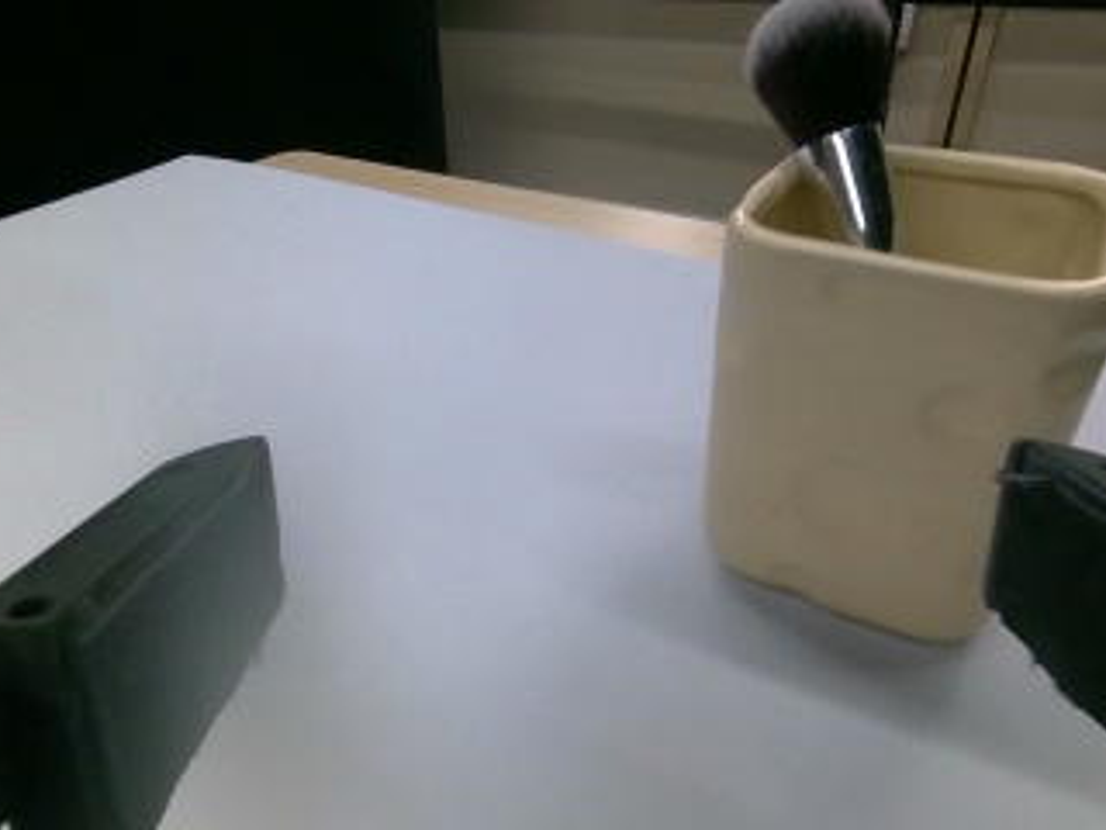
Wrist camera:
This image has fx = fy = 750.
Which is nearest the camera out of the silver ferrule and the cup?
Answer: The cup
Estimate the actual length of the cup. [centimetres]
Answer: 13.0 cm
